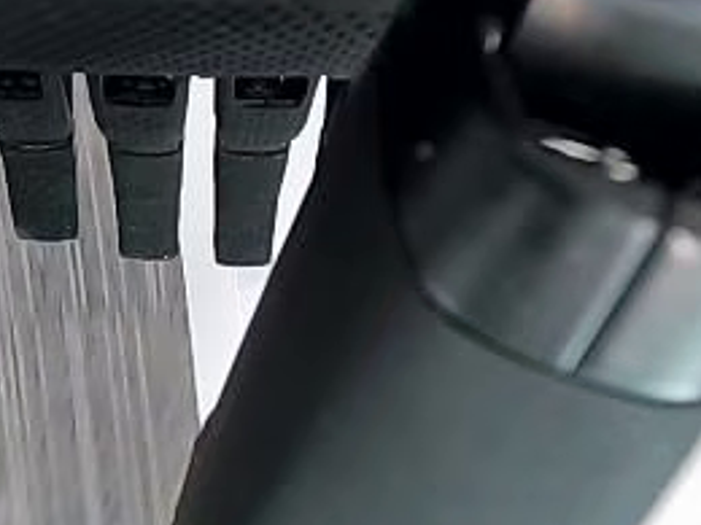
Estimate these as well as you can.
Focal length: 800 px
### Measure how far the spot at (497, 122) and the spot at (39, 100) are from each other.
(A) 17.1 cm (B) 8.4 cm
(B) 8.4 cm

### Say the depth of the spot at (55, 227).
(A) 29.9 cm (B) 14.7 cm (C) 21.0 cm (D) 42.7 cm
(B) 14.7 cm

### How far does the spot at (327, 351) lie from the point of view of this shot?
(A) 5.0 cm (B) 7.5 cm
(A) 5.0 cm

